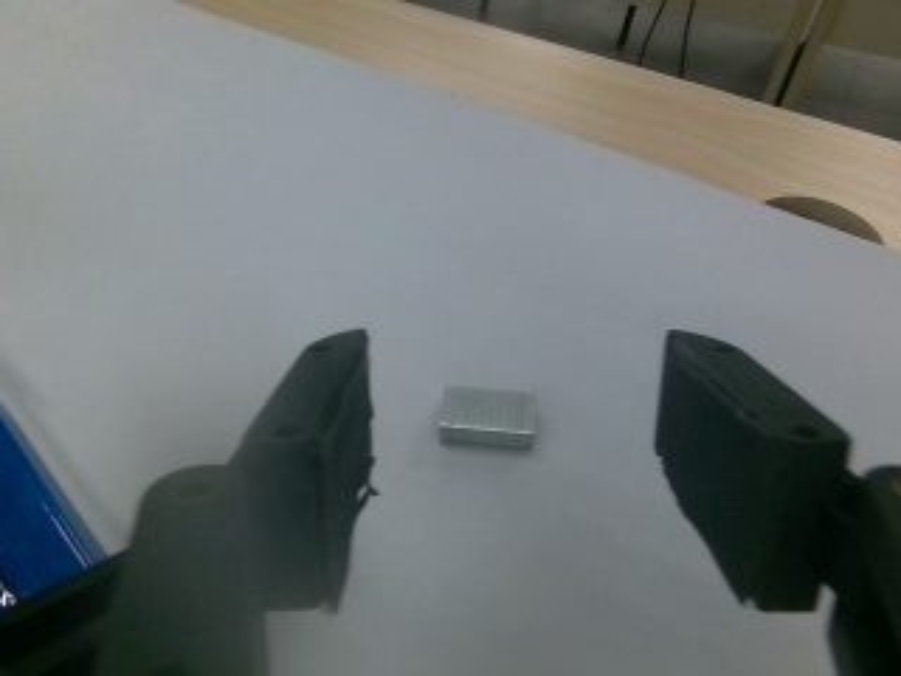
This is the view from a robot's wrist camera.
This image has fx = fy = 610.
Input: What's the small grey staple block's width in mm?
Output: roughly 14 mm
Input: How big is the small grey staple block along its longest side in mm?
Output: Approximately 23 mm.
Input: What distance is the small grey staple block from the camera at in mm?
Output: 155 mm from the camera.
